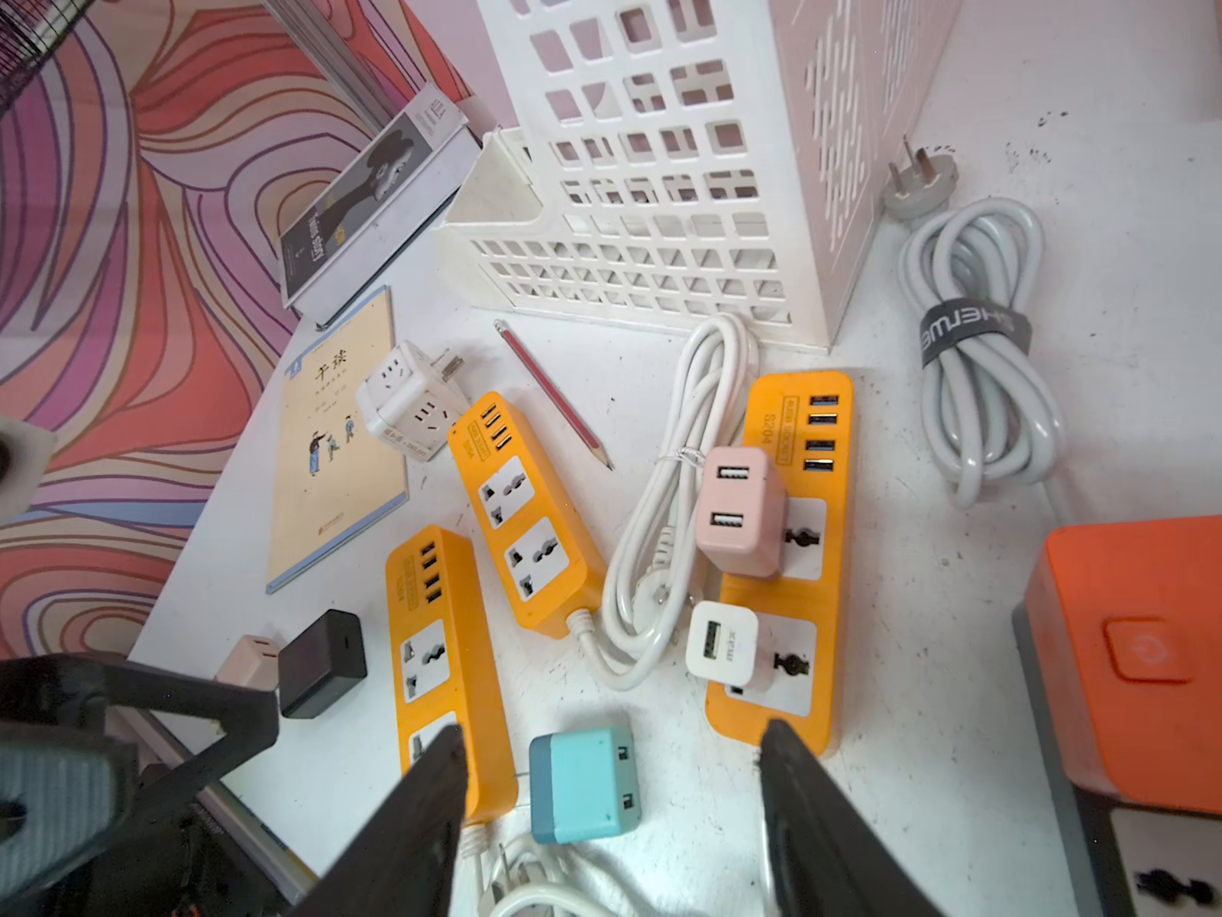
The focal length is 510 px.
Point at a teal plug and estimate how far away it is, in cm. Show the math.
Position in the image: (584, 766)
Edges: (530, 791), (637, 780)
Apparent size = sqrt((637 - 530)^2 + (791 - 780)^2) = 108 px
True size: about 5.0 cm
Distance from the camera = focal length * true size / apparent size = 510 * 5.0 / 108 = 23.6 cm
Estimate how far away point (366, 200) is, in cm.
57.0
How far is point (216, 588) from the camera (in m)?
0.47
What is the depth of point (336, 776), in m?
0.33
